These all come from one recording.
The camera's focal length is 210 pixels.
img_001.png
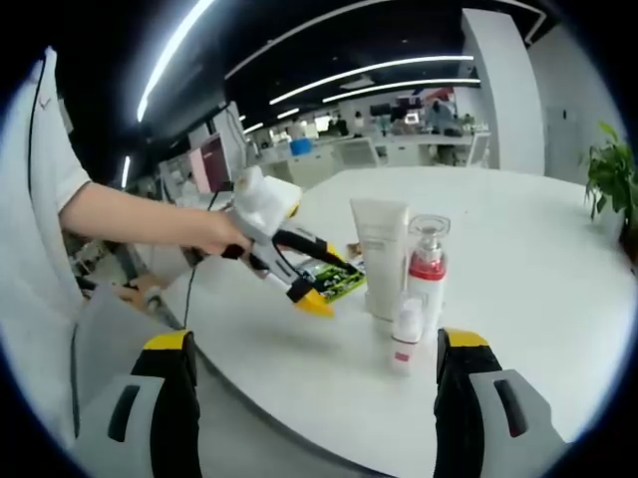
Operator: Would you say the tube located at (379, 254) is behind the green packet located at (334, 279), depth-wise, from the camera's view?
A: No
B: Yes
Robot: A: No
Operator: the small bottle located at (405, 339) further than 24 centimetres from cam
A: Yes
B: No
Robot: B: No
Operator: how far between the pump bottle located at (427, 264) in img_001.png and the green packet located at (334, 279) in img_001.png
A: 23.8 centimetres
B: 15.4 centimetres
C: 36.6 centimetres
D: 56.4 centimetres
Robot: A: 23.8 centimetres
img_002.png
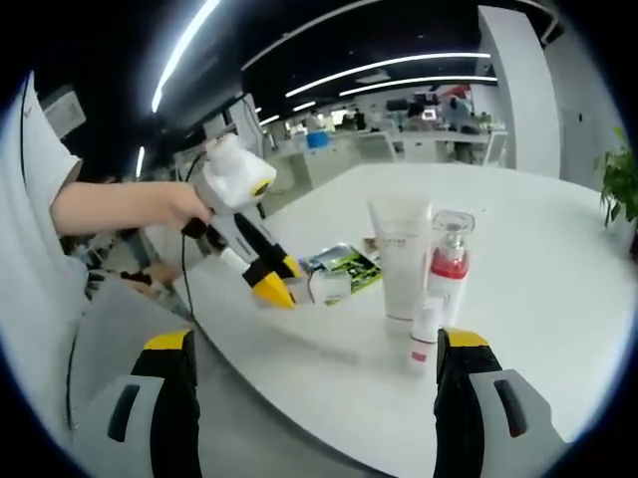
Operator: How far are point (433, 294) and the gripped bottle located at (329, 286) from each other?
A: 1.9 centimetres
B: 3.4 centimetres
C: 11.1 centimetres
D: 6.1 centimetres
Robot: C: 11.1 centimetres
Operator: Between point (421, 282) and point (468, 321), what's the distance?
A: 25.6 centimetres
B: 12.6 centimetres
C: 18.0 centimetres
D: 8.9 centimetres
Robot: B: 12.6 centimetres
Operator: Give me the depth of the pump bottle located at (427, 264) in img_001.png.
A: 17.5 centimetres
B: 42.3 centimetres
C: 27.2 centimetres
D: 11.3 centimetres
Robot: A: 17.5 centimetres
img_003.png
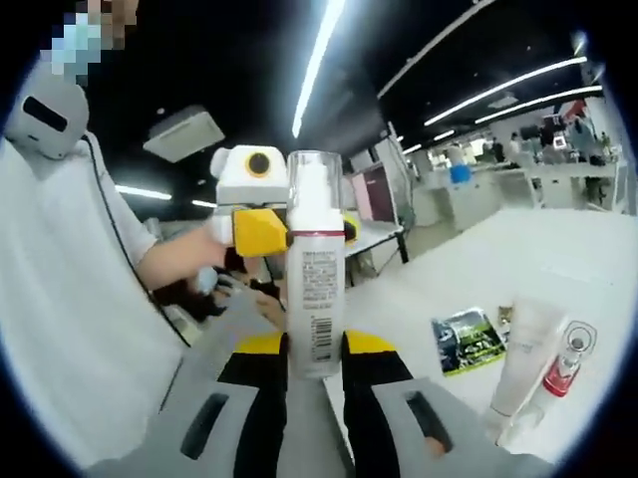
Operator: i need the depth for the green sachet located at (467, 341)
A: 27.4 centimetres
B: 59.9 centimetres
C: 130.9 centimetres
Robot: A: 27.4 centimetres
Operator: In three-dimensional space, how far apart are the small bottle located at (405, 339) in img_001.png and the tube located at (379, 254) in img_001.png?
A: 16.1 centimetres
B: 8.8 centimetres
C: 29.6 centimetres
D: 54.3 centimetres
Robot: B: 8.8 centimetres
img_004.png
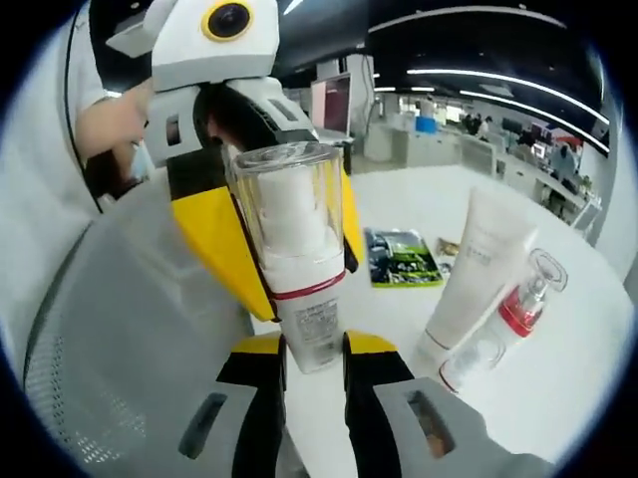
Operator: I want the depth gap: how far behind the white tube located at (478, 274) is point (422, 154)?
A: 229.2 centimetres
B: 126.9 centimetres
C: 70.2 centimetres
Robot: A: 229.2 centimetres
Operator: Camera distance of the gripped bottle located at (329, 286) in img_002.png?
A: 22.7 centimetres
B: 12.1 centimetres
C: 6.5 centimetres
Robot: A: 22.7 centimetres
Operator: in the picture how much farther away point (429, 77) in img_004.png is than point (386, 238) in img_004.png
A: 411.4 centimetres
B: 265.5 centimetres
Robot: B: 265.5 centimetres
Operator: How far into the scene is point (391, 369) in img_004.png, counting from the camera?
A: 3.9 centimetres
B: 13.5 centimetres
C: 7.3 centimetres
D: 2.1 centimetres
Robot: C: 7.3 centimetres
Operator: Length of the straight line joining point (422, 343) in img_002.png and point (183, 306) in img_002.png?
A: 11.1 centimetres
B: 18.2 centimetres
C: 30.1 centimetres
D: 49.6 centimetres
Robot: D: 49.6 centimetres
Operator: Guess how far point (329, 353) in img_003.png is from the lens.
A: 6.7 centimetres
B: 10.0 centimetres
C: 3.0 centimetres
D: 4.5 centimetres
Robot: B: 10.0 centimetres
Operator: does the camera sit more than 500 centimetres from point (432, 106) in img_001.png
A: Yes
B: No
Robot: B: No
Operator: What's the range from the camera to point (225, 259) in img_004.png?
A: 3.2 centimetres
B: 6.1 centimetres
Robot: B: 6.1 centimetres
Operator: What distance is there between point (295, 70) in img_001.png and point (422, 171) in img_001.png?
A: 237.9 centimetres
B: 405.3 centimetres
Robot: B: 405.3 centimetres
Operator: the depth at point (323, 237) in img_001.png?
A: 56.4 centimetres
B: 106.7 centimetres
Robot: A: 56.4 centimetres
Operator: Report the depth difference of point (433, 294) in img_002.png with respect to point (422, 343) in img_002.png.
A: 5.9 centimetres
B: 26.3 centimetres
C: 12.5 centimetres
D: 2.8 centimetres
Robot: D: 2.8 centimetres
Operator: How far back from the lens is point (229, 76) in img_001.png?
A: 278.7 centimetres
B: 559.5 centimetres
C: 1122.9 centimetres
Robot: A: 278.7 centimetres
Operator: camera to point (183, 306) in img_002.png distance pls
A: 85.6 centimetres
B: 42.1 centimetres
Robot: B: 42.1 centimetres
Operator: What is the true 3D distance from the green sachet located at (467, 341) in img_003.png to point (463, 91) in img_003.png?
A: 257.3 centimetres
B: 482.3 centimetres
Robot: B: 482.3 centimetres
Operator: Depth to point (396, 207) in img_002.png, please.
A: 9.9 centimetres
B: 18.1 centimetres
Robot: B: 18.1 centimetres
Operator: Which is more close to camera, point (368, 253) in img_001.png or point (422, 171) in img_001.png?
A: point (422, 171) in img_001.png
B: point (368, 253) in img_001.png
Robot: B: point (368, 253) in img_001.png
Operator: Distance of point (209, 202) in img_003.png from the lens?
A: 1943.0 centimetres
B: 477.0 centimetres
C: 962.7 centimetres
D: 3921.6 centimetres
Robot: B: 477.0 centimetres
